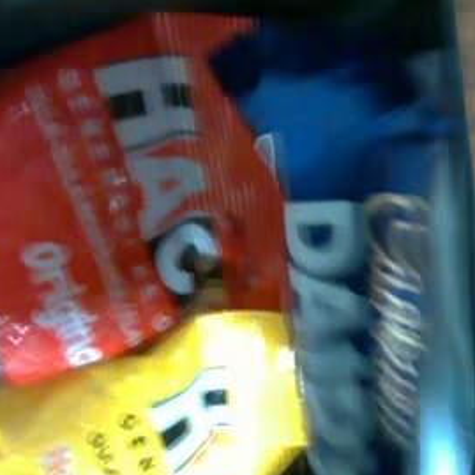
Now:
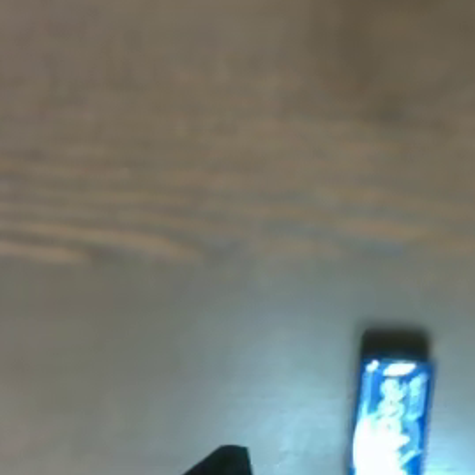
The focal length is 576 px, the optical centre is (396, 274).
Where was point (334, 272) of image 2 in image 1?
out of view
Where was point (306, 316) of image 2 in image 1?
out of view
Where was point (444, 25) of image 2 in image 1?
out of view
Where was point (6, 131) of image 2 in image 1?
out of view
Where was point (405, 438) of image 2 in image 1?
out of view
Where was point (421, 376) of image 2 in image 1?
out of view
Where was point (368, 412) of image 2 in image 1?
out of view
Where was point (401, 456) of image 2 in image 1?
out of view
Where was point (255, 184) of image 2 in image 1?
out of view
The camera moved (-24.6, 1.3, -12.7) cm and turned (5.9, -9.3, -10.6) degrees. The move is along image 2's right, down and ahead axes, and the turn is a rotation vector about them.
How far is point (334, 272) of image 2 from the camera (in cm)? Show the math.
In image 1: out of view, so can't triangulate
Depth ≈ 30.1 cm
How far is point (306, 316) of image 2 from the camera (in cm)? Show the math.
In image 1: out of view, so can't triangulate
Depth ≈ 30.2 cm
